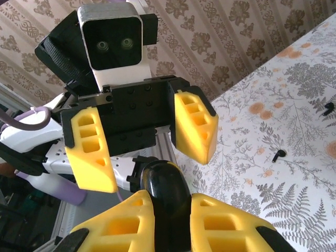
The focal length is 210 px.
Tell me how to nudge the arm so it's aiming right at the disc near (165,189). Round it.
0 centimeters left, then 1 centimeter up.
